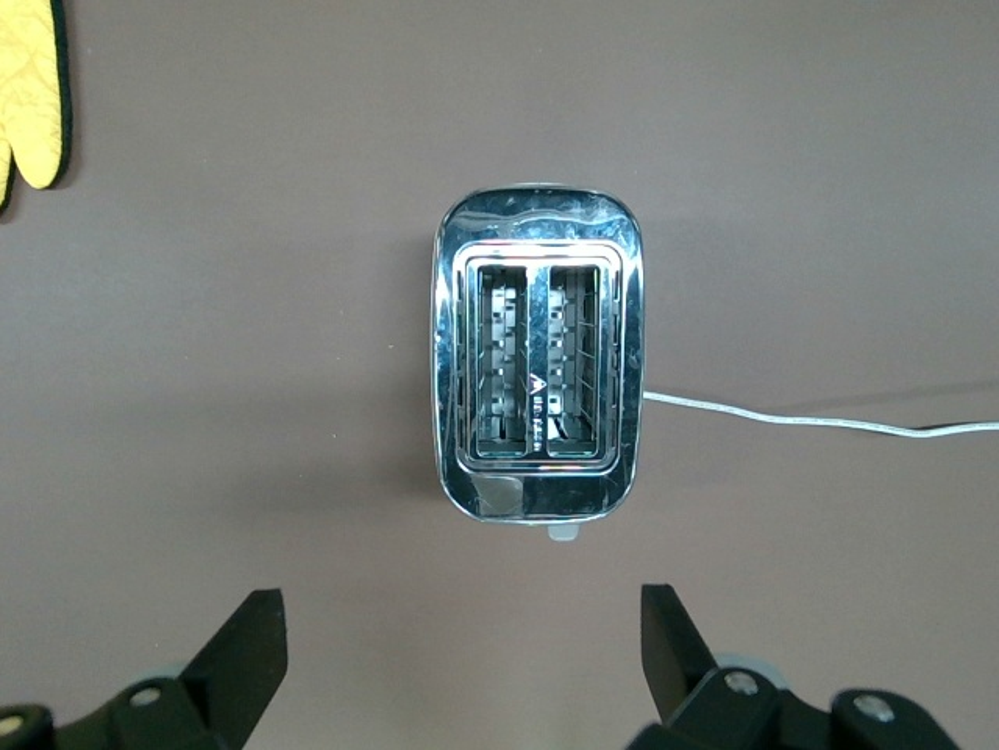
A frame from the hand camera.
(1) Does the toaster fit in 70 millimeters of space side to side? Reply YES or NO.
Solution: NO
(2) What's the distance from my viewpoint to the mitt?
Solution: 562 millimeters
(3) distance from the mitt at (31, 94) to the toaster at (534, 357)?
Solution: 542 millimeters
(4) How far into the scene is the toaster, counting from the camera?
Solution: 437 millimeters
(5) Measure the toaster for me, longest side.
Solution: 245 millimeters
